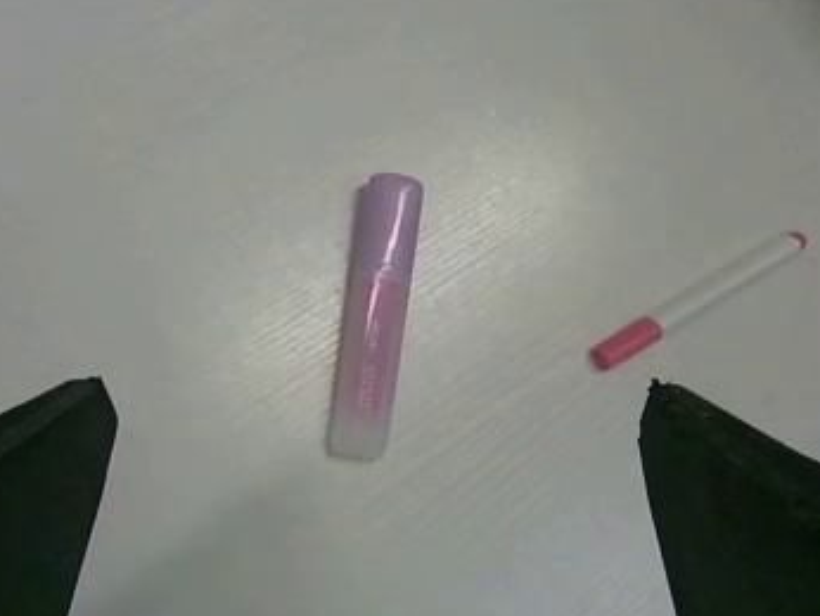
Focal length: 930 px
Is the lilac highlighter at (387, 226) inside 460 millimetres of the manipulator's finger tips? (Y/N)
Y
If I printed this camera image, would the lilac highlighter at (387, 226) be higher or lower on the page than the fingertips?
higher
